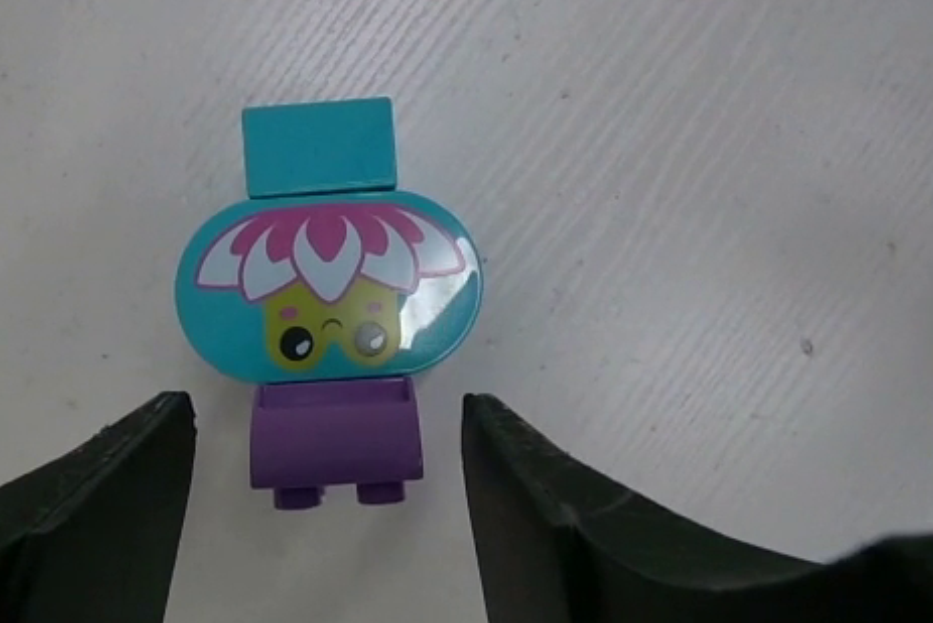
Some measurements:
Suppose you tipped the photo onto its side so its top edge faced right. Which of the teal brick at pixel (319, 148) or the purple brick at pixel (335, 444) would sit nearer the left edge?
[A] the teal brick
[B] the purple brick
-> B
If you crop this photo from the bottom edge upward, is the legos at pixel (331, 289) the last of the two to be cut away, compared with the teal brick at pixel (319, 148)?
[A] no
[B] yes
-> A
